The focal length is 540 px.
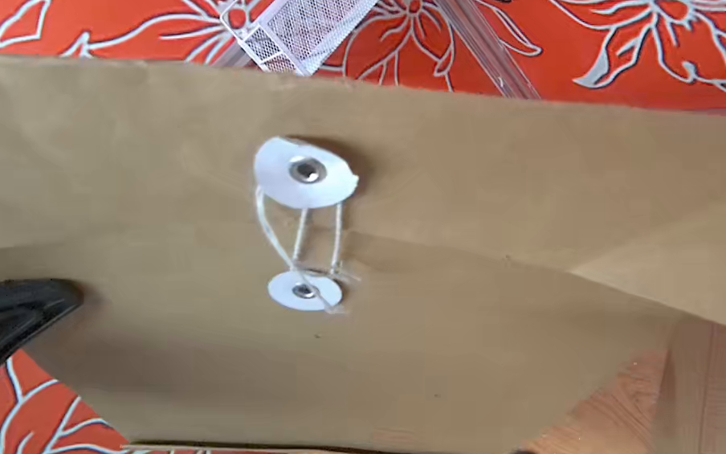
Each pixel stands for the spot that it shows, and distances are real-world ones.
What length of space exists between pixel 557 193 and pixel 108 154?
0.098 m

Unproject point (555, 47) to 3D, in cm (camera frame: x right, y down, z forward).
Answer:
(28.7, -25.4, 79.2)

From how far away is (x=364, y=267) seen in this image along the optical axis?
162 mm

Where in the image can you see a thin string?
(301, 233)

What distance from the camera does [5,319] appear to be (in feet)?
0.616

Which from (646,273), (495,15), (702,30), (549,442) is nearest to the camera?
(646,273)

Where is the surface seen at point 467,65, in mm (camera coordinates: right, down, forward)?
(176, -258, 897)

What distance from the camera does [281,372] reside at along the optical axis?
0.786 feet

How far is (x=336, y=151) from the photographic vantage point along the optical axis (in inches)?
4.57

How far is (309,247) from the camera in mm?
153

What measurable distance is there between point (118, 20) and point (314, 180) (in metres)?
0.685

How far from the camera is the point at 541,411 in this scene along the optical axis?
0.253 m

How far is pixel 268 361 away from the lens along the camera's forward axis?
231 mm

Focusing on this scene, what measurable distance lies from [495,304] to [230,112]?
0.347ft

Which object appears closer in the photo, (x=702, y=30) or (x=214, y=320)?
(x=214, y=320)

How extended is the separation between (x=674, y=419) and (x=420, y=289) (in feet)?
1.252

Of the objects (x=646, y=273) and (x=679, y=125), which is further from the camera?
(x=646, y=273)

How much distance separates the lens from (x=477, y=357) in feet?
0.695

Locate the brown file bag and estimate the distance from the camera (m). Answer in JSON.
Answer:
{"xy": [438, 208], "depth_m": 0.124}
